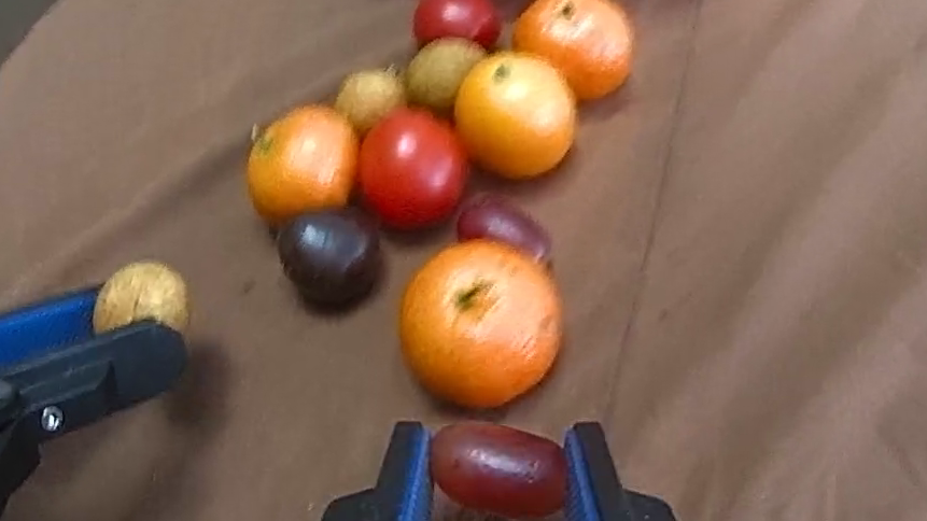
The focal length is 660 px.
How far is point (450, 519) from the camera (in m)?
0.148
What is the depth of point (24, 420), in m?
0.106
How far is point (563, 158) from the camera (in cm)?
20.6
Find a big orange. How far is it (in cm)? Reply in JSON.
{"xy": [483, 312], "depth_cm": 14.7}
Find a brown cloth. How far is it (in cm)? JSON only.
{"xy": [902, 259], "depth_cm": 17.0}
